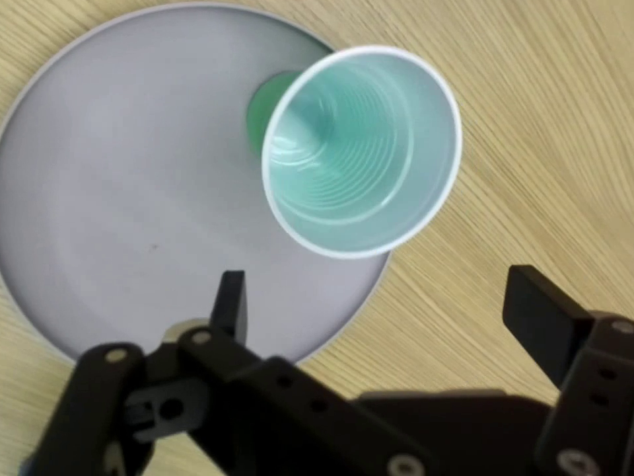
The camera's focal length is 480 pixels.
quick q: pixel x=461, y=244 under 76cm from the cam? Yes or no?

Yes

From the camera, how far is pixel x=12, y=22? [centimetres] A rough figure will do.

24cm

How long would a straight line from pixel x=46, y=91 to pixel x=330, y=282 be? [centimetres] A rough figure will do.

22cm

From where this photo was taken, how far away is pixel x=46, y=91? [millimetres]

252mm

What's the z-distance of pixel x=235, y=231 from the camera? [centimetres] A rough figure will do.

33cm

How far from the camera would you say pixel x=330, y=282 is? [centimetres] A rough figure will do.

36cm

